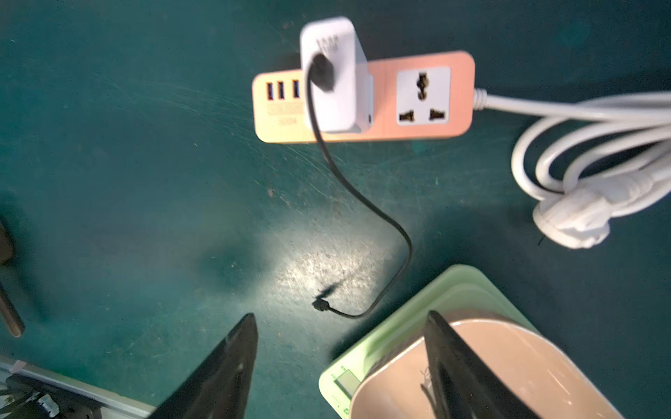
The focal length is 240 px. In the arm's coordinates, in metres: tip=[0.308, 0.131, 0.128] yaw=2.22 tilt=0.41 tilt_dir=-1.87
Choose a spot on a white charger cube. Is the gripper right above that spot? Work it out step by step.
White charger cube: at (343, 107)
Going straight down, the gripper lands at: (370, 238)
Error right in the picture ≈ -0.007 m
Error up in the picture ≈ 0.090 m
Picture right, in the arm's axes = (cos(yaw), sin(yaw)) = (cos(2.22), sin(2.22)) = (-0.605, 0.797)
Picture up, in the arm's axes = (-sin(yaw), cos(yaw)) = (-0.797, -0.605)
Move = error right × picture right + error up × picture up = -0.007 × (-0.605, 0.797) + 0.090 × (-0.797, -0.605) = (-0.067, -0.060) m
Goal = tip + move = (0.308, 0.131) + (-0.067, -0.060) = (0.241, 0.071) m
Distance to move = √((-0.067)² + (-0.060)²) = 0.090 m
Lined up (within 0.02 m)? 0.090 ≥ 0.02, so no
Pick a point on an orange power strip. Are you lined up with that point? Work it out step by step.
Orange power strip: at (278, 89)
Going straight down, the gripper lands at: (370, 238)
Error right in the picture ≈ -0.070 m
Error up in the picture ≈ 0.115 m
Picture right, in the arm's axes = (cos(yaw), sin(yaw)) = (cos(2.22), sin(2.22)) = (-0.605, 0.797)
Picture up, in the arm's axes = (-sin(yaw), cos(yaw)) = (-0.797, -0.605)
Move = error right × picture right + error up × picture up = -0.070 × (-0.605, 0.797) + 0.115 × (-0.797, -0.605) = (-0.049, -0.125) m
Goal = tip + move = (0.308, 0.131) + (-0.049, -0.125) = (0.259, 0.006) m
Distance to move = √((-0.049)² + (-0.125)²) = 0.134 m
Lined up (within 0.02 m)? 0.134 ≥ 0.02, so no
